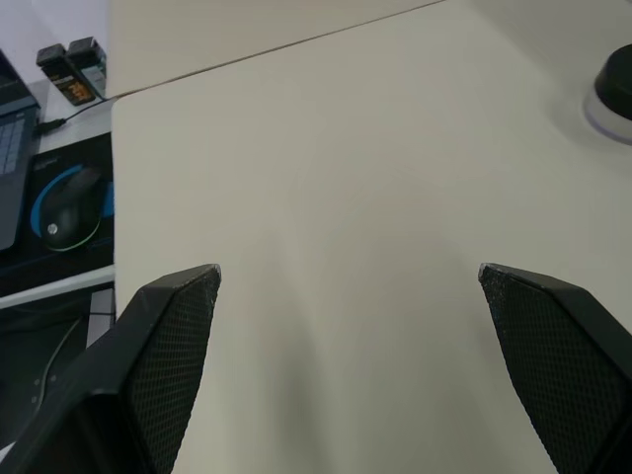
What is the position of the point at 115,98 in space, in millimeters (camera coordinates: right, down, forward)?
(-156, -108, 306)

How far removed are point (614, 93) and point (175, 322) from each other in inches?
9.13

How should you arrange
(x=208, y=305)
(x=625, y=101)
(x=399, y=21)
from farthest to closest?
(x=399, y=21) → (x=625, y=101) → (x=208, y=305)

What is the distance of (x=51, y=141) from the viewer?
1.643ft

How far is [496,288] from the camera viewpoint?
0.094 meters

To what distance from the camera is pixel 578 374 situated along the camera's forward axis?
0.213 feet

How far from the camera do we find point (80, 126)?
0.506m

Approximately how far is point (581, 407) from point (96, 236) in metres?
0.421

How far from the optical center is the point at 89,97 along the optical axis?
507 millimetres

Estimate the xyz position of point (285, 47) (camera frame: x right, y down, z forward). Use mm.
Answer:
(-20, -142, 295)

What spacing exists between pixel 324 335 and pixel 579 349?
114mm

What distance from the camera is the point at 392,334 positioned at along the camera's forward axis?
0.159 m

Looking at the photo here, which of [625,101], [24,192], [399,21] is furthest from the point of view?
[24,192]

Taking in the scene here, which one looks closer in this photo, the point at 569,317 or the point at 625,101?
the point at 569,317

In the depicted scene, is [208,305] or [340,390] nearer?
[208,305]

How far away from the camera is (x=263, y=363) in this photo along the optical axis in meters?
0.166

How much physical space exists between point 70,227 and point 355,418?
0.358 metres

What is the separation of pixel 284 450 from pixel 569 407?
0.109 meters

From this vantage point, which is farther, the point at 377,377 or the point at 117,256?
the point at 117,256

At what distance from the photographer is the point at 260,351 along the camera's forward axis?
169mm

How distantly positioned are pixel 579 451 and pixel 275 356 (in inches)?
4.74

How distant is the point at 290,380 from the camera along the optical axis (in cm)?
16.0

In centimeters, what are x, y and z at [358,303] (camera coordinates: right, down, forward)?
(2.1, 3.1, 17.2)
